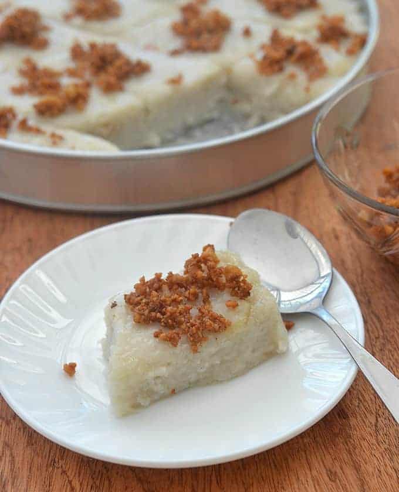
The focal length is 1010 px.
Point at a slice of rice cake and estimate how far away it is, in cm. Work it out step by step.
Location: (188, 355)
Edge pixels: (108, 371), (272, 297)
Apparent size = √((272 − 108)² + (371 − 297)²) = 180 px
Real size ≈ 8.1 cm
Depth = focal length × real size ÷ apparent size = 1010 × 8.1 ÷ 180 = 45.5 cm
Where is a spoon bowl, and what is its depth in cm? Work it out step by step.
Location: (283, 258)
Edge pixels: (242, 213), (321, 303)
Apparent size = √((321 − 242)² + (303 − 213)²) = 120 px
Real size ≈ 6.2 cm
Depth = focal length × real size ÷ apparent size = 1010 × 6.2 ÷ 120 = 52.2 cm
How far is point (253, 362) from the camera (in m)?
0.468
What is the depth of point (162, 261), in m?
0.525
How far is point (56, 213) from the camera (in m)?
0.605
